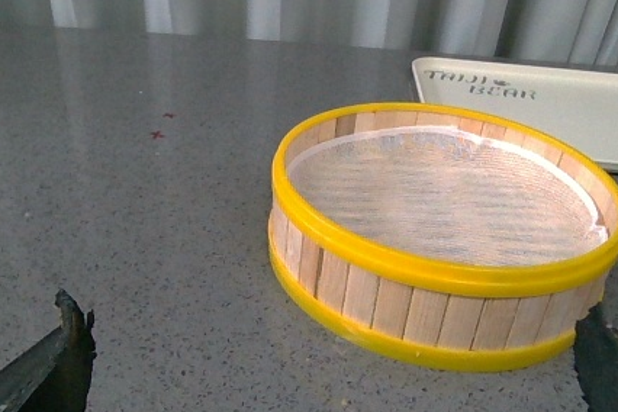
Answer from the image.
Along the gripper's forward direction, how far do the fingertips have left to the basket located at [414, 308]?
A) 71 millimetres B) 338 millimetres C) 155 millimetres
C
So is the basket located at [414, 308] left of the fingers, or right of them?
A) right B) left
A
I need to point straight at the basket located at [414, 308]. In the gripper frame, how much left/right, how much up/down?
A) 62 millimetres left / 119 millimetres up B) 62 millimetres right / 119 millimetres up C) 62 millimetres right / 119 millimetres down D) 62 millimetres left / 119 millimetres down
C
